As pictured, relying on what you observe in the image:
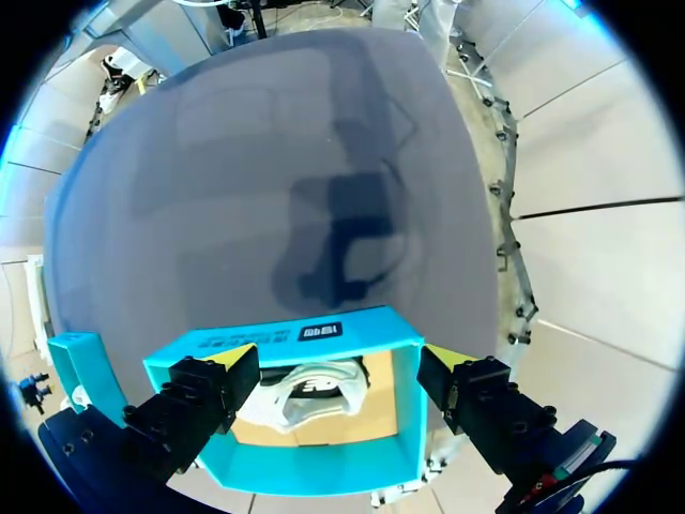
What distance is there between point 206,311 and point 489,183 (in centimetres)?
152.7

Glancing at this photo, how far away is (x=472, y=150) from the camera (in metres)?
0.354

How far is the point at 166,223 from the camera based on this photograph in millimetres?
333

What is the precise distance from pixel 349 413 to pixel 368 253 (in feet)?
0.785

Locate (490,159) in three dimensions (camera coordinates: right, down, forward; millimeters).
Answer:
(982, -675, 1133)

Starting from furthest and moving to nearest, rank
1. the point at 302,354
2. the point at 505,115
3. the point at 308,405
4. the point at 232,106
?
the point at 505,115 → the point at 232,106 → the point at 308,405 → the point at 302,354

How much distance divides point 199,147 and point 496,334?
699 millimetres

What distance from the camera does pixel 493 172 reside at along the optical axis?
3.727 feet

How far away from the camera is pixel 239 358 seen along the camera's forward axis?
0.084 meters

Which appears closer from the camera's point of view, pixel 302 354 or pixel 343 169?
pixel 302 354

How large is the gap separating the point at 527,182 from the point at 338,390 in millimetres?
1431

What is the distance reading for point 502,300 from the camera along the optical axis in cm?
117.1

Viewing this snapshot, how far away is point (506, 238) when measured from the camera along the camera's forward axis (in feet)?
3.755

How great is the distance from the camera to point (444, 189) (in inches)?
13.94

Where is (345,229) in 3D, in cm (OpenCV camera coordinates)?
(0.7, -5.0, 34.9)

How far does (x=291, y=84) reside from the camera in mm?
331

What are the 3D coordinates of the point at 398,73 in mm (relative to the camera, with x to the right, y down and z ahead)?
(121, -394, 339)

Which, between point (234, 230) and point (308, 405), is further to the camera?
point (234, 230)

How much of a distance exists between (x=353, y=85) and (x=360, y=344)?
0.440 meters

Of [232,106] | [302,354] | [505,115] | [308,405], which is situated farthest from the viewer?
[505,115]

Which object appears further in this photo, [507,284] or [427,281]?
[507,284]

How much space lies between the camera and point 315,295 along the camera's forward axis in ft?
1.152

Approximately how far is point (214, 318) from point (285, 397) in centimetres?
19.7
